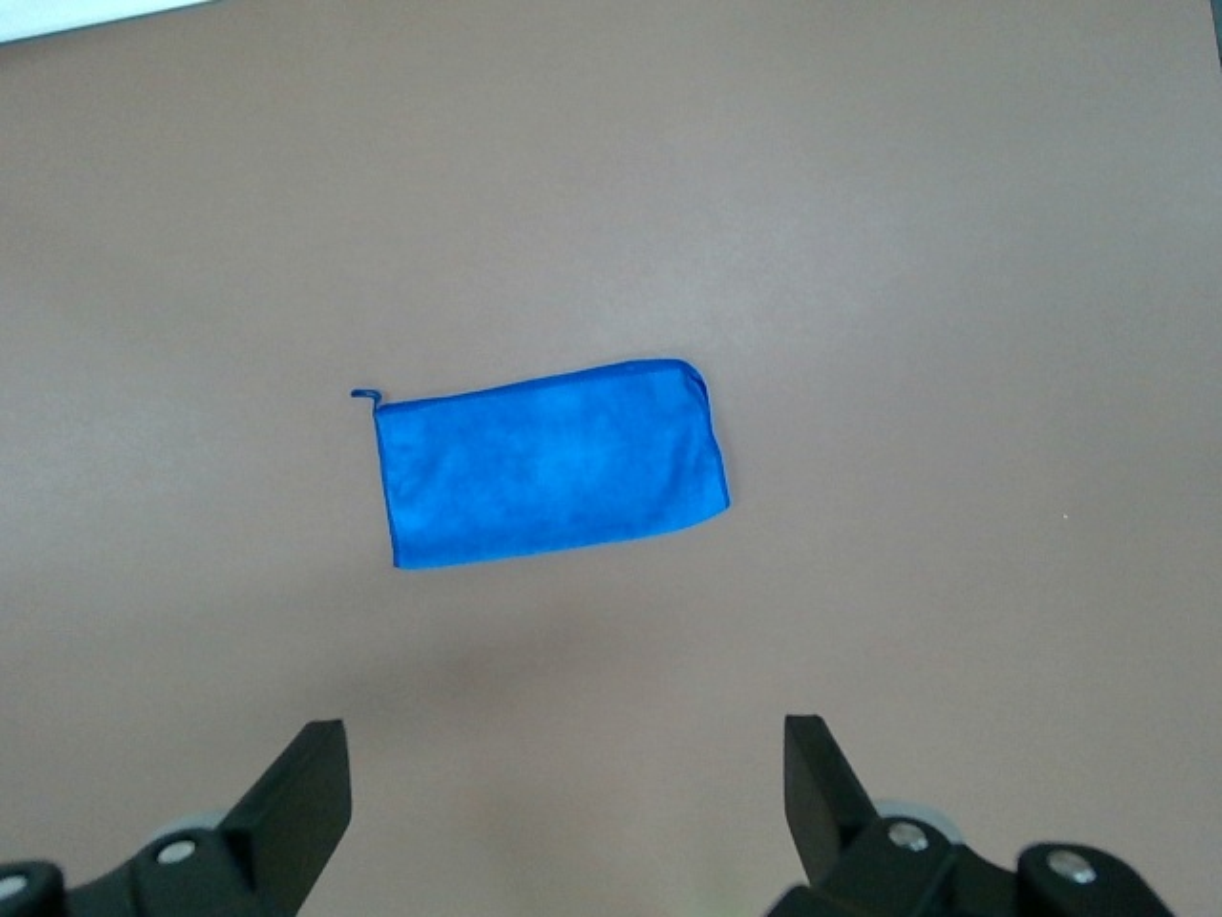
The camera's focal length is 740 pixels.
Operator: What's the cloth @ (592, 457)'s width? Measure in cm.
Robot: 15.2 cm.
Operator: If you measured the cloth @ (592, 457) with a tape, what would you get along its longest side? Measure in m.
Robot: 0.297 m.
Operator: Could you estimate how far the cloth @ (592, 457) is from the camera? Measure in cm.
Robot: 65.5 cm.
